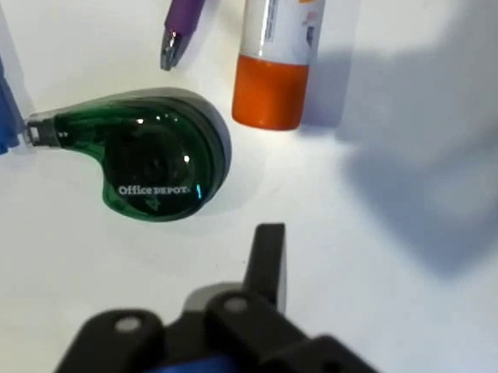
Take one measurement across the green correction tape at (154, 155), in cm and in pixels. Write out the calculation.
Actual size ~ 5.4 cm
Opposite edges: (118, 93), (146, 221)
Size in the image = sqrt((146 - 118)**2 + (221 - 93)**2) = 131 px
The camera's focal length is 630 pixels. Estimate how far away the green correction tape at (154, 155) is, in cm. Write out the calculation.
Depth = focal length * actual size / size in the image = 630 * 5.4 / 131 = 26.0 cm
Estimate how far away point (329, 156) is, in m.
0.273
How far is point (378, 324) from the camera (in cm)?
29.2
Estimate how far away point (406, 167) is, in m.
0.272
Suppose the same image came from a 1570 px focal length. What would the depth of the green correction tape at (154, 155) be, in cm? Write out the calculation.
Depth = focal length * actual size / size in the image = 1570 * 5.4 / 131 = 64.7 cm
